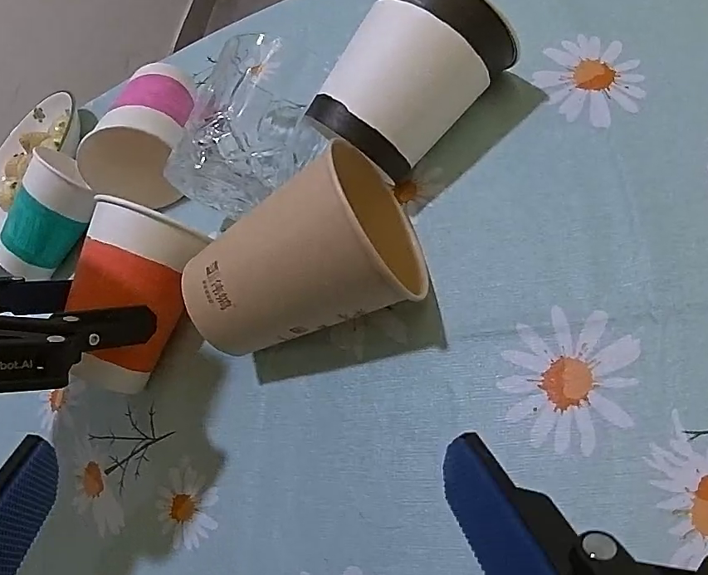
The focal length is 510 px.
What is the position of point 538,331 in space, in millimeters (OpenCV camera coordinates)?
(72, 16, 189)

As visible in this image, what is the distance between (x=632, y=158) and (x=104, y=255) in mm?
250

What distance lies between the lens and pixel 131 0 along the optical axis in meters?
1.08

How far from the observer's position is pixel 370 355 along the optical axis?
217 millimetres

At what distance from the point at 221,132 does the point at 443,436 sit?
168mm

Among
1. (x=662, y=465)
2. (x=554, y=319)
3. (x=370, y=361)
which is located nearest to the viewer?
(x=662, y=465)

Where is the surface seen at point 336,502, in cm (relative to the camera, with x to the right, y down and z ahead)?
(-0.4, 8.6, 19.4)

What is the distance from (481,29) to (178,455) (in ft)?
0.81

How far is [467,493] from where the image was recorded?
0.344ft

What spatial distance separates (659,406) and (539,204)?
0.10 m

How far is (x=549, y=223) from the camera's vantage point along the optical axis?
205 mm

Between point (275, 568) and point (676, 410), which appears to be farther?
point (275, 568)

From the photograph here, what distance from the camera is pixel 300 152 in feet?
0.77

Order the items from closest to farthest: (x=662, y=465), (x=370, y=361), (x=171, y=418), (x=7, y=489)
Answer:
(x=7, y=489) < (x=662, y=465) < (x=370, y=361) < (x=171, y=418)

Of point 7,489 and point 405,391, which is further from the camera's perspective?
point 405,391

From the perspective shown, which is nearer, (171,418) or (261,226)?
(261,226)

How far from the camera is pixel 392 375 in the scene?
20.8 centimetres

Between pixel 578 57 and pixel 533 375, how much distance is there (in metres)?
0.17

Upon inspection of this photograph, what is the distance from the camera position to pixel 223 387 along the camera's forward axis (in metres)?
0.24

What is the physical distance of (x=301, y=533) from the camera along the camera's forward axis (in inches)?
7.61

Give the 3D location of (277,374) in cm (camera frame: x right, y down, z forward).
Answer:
(-3.5, 4.0, 23.2)

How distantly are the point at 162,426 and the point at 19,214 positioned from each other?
0.20 meters

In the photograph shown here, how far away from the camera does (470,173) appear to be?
0.760ft
